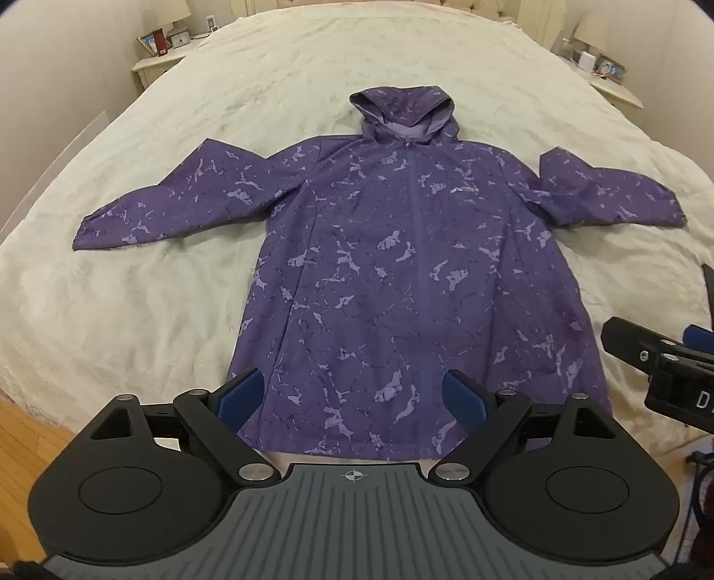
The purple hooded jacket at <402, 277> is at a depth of 39.6 centimetres.
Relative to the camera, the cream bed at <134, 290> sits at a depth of 38.3 centimetres.
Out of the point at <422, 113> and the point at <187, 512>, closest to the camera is the point at <187, 512>.
